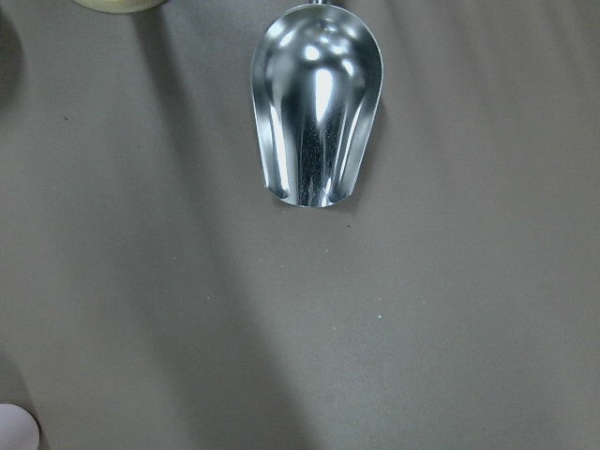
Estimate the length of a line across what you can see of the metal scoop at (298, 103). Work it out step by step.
Real size ≈ 9.2 cm
Edges: (254, 103), (377, 103)
Size in the image = 377 − 254 = 123 px
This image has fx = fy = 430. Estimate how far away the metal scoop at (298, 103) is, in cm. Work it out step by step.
Depth = focal length × real size / size in the image = 430 × 9.2 / 123 = 32.2 cm
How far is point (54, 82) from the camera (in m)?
0.359
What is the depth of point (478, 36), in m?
0.354
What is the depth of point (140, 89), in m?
0.358
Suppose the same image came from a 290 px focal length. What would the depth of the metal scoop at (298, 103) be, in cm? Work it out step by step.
Depth = focal length × real size / size in the image = 290 × 9.2 / 123 = 21.7 cm
